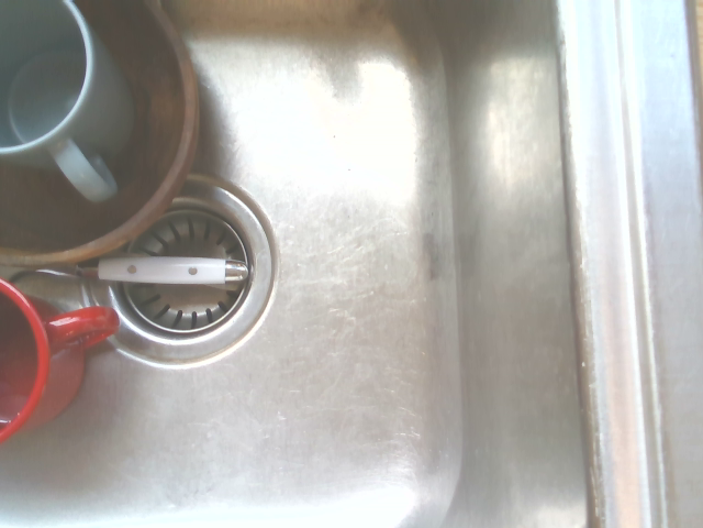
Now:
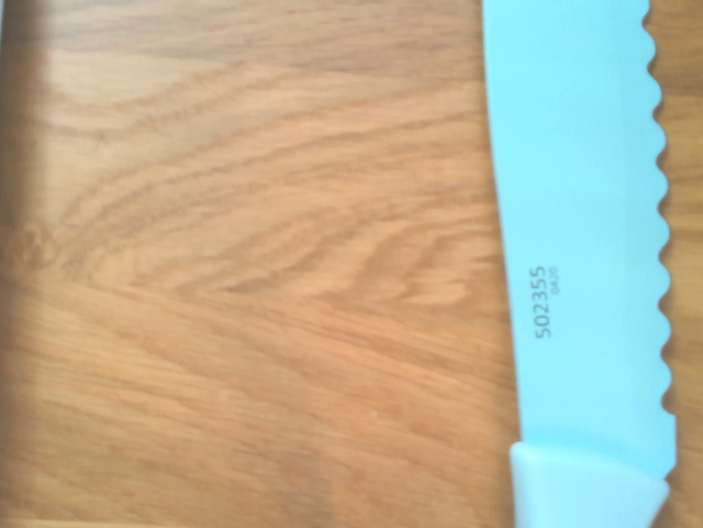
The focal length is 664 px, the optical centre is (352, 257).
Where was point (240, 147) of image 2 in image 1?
out of view
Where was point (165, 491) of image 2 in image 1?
out of view
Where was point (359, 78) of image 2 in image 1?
out of view
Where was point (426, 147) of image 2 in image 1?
out of view
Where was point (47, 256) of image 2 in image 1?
out of view
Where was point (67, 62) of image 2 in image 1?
out of view
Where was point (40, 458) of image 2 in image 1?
out of view
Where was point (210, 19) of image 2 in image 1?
out of view
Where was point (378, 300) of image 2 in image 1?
out of view
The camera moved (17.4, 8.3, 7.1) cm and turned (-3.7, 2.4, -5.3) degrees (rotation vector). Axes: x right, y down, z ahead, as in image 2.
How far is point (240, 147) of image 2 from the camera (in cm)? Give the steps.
Match in image 1: out of view, so can't triangulate
Estimated depth ≈ 14.0 cm
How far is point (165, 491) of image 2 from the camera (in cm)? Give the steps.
Match in image 1: out of view, so can't triangulate
Estimated depth ≈ 13.9 cm
